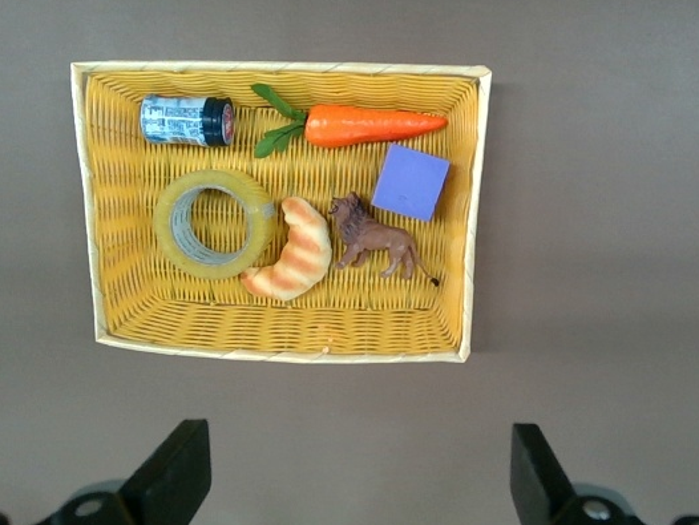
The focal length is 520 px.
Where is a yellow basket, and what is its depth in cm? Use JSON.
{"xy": [359, 318], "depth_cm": 57.2}
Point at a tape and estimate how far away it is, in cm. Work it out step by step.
Pixel: (181, 246)
Endpoints: (153, 224), (275, 224)
Size in the image = 275 - 153 = 122 px
Actual size ~ 12.0 cm
Depth = focal length * actual size / size in the image = 520 * 12.0 / 122 = 51.1 cm
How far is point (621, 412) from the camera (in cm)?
61.3
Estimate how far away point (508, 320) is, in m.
0.590
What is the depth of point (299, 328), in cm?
56.0
